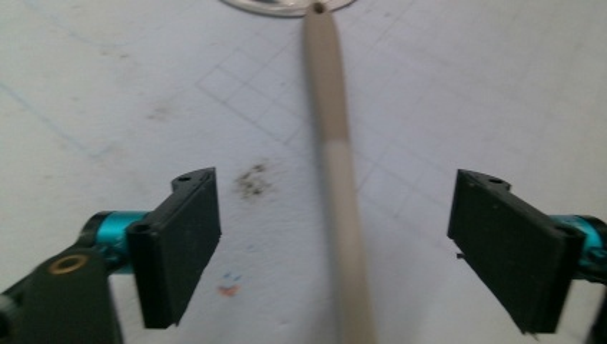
(1) What's the distance to pixel x=224, y=195 from the camera position? Answer in a sentence.
Solution: The camera is separated from pixel x=224, y=195 by 162 mm.
(2) The handle at pixel x=334, y=165 closer than 80 mm to the lens?
Solution: nope
(3) camera to pixel x=464, y=175 distance pls
Answer in a sentence.
Solution: The depth of pixel x=464, y=175 is 94 mm.
(4) Camera distance of pixel x=305, y=146? Answer in a sentence.
Solution: The distance between the camera and pixel x=305, y=146 comes out to 177 mm.
